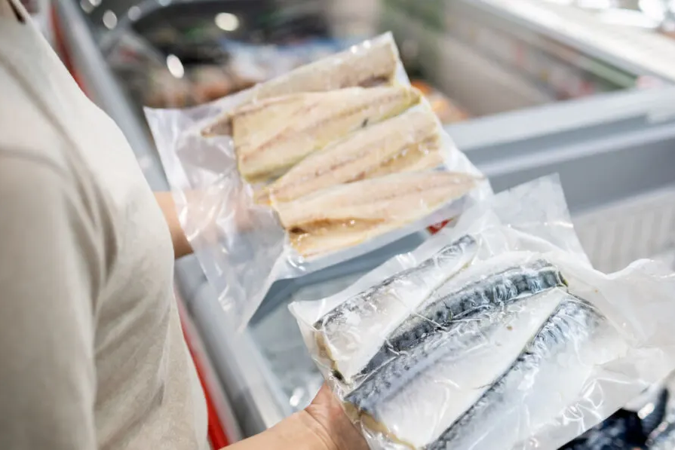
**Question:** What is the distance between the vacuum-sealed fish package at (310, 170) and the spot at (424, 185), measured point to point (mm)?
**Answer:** 121

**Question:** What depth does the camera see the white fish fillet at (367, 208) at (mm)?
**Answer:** 848

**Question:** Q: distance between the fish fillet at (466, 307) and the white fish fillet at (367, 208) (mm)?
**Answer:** 211

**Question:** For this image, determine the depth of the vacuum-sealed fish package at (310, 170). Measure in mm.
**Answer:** 870

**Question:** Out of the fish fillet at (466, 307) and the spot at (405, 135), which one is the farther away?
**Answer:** spot at (405, 135)

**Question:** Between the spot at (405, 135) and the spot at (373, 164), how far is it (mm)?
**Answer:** 54

